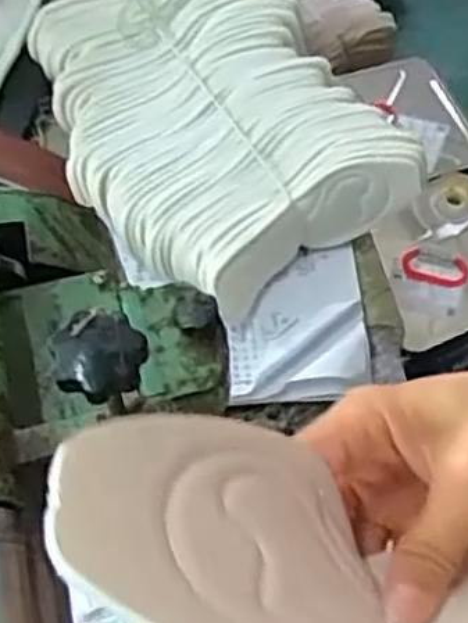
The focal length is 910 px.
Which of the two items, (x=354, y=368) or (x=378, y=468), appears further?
(x=354, y=368)

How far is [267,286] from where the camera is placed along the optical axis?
76.7cm

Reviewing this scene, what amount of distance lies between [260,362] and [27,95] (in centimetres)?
39.2

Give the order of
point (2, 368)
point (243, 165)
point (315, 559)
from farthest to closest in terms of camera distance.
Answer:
point (243, 165), point (2, 368), point (315, 559)

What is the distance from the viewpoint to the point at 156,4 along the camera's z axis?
0.899m

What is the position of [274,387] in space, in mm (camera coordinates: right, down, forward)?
(31, 58, 687)

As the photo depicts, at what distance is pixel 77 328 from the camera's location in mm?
372

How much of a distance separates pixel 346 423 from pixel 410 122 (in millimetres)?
1146

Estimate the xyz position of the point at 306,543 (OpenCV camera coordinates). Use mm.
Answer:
(21, 68, 263)

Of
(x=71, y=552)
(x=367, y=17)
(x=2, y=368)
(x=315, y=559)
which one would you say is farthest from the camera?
(x=367, y=17)

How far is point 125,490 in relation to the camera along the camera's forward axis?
0.782 feet

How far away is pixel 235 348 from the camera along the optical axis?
2.372ft

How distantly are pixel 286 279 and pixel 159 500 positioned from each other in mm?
539

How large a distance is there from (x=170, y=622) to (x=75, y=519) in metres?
0.034

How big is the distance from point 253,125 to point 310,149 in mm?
59

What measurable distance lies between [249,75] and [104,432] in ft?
2.047

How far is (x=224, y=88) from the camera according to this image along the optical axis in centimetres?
81.2

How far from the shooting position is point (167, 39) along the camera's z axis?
0.882 meters

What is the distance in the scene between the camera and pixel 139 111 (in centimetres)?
84.1

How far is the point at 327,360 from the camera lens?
0.697 m

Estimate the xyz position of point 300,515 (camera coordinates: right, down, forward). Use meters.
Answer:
(0.020, 0.061, 0.269)

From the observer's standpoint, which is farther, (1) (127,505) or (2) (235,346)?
(2) (235,346)

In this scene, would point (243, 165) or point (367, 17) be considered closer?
point (243, 165)
